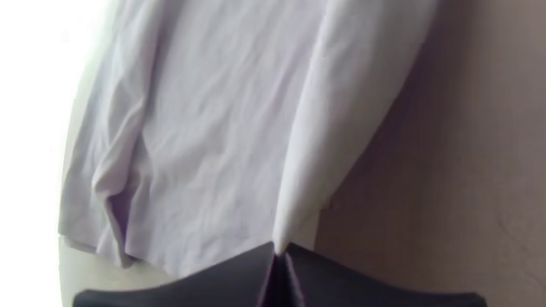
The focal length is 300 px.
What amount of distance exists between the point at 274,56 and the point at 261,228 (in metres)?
0.105

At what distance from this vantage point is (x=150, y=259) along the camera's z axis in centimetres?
21.2

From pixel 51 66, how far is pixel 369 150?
1.850 feet

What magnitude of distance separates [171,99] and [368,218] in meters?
0.173

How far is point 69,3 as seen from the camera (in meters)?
0.430

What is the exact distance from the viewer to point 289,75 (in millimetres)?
172

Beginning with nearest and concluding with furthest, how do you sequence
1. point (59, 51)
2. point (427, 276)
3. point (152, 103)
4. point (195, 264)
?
1. point (427, 276)
2. point (195, 264)
3. point (152, 103)
4. point (59, 51)

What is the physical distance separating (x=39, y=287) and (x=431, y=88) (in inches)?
25.66

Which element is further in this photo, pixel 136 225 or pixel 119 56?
pixel 119 56

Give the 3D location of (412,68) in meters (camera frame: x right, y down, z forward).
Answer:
(0.069, -0.043, 0.133)

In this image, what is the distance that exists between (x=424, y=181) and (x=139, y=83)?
0.245 m

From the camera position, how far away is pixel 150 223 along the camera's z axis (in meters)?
0.218

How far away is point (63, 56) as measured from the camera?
435mm

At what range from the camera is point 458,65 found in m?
0.121

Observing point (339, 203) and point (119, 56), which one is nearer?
point (339, 203)

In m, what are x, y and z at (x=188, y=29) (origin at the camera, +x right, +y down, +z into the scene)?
(-0.072, -0.106, 0.233)

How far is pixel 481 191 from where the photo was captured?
10.8 centimetres

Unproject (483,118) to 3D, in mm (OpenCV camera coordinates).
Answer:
(96, -17, 112)

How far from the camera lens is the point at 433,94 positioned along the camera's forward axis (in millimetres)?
126

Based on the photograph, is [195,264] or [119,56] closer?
[195,264]

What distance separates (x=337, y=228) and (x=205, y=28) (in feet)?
0.592

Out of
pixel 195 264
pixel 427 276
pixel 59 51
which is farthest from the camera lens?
pixel 59 51

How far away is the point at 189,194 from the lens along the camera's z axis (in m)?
0.200
